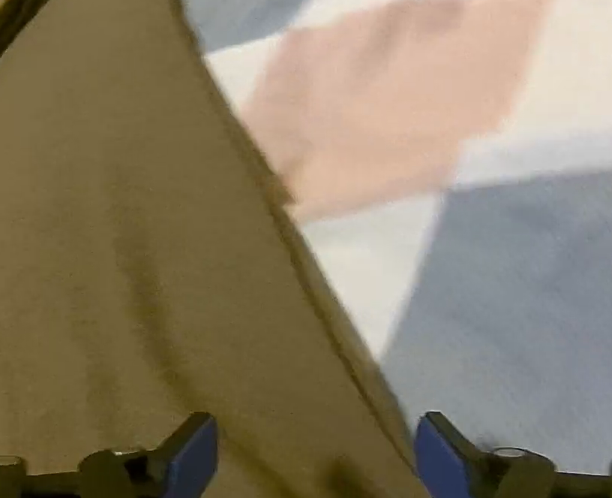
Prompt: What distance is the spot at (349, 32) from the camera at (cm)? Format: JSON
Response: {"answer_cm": 24.9}

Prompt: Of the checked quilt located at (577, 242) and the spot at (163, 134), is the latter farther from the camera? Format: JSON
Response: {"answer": true}

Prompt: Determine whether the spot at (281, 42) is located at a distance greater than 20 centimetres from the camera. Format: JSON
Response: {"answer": true}

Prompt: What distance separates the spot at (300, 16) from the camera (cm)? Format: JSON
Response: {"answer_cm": 26.4}

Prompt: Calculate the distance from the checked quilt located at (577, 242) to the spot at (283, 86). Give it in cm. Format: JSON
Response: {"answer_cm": 14.9}

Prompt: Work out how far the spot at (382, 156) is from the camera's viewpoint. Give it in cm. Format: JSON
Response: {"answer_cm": 22.5}

